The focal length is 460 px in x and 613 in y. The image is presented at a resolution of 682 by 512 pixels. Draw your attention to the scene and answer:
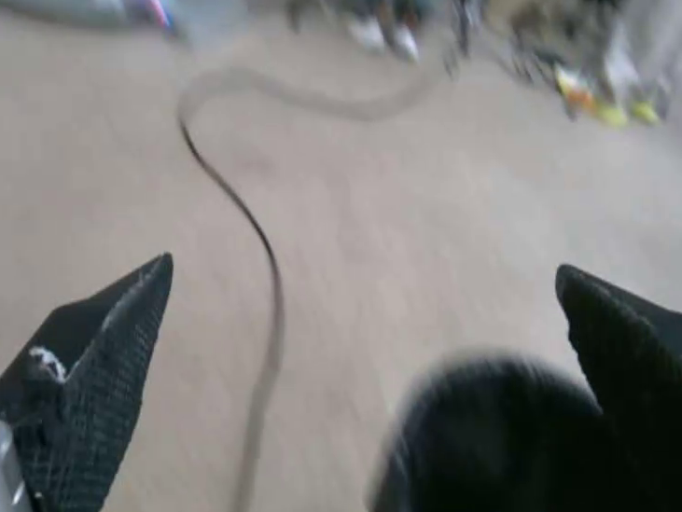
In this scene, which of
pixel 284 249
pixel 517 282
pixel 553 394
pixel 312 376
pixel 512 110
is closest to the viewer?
pixel 553 394

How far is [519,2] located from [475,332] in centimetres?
150.9

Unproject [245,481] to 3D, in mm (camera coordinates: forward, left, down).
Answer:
(515, 111, 197)

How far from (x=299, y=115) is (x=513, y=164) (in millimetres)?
579

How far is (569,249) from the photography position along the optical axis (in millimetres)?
1051

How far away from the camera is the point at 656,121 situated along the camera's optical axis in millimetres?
1827

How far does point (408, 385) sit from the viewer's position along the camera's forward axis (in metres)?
0.678

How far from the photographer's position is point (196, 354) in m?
0.587

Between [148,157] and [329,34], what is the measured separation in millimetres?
743

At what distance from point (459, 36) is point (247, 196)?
118.8cm

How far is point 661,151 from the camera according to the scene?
64.69 inches

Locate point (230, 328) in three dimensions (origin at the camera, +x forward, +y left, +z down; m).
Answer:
(0.628, 0.157, 0.077)

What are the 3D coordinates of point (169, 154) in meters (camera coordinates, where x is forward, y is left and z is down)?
(0.803, 0.314, -0.139)

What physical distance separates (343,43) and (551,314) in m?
0.821

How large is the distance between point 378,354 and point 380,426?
94 mm

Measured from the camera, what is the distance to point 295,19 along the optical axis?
1.332 metres

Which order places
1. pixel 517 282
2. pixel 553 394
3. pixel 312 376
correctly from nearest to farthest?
pixel 553 394 < pixel 312 376 < pixel 517 282

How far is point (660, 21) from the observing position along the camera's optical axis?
1.473 m

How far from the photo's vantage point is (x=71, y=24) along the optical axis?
95.0 cm

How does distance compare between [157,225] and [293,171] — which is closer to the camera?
[157,225]

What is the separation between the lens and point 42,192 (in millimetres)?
658

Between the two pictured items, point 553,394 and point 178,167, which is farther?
point 178,167

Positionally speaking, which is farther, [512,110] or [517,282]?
[512,110]
